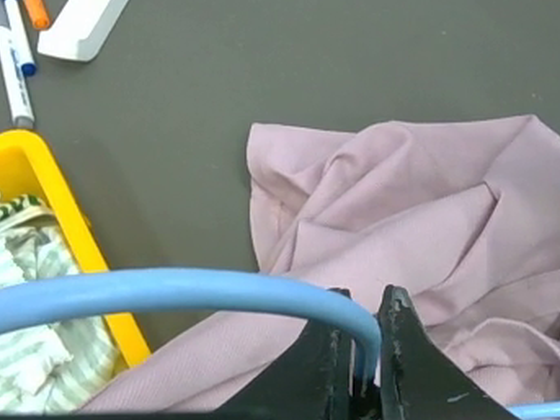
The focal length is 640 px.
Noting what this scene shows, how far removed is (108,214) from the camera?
0.431m

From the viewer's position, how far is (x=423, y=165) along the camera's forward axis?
15.11 inches

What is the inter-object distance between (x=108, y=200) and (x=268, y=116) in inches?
4.75

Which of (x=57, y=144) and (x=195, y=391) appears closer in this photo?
(x=195, y=391)

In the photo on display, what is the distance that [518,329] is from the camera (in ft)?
1.065

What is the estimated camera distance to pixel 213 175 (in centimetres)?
43.6

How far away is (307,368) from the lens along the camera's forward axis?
9.5cm

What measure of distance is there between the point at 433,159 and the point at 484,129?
5.8 centimetres

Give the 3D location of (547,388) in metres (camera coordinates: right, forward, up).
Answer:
(0.149, 0.337, -0.099)

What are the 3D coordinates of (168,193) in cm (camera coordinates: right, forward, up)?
(-7.2, 43.3, 1.1)

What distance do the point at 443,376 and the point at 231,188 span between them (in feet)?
1.140

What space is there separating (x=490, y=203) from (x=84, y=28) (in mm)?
313

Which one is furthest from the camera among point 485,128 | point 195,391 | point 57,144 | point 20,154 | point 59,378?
point 57,144

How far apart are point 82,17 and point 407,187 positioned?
0.273m

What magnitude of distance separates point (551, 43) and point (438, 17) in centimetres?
8.7

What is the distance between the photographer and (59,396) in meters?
0.337

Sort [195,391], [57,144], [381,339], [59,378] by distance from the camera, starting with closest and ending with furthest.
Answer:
[381,339] < [195,391] < [59,378] < [57,144]

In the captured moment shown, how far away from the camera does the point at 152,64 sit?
0.485m

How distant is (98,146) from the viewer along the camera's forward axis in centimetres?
45.6

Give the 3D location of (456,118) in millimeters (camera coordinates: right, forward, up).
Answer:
(124, 437, 64)

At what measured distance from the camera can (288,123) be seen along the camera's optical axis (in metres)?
0.449

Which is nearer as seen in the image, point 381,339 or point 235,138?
point 381,339

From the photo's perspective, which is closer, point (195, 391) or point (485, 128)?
point (195, 391)
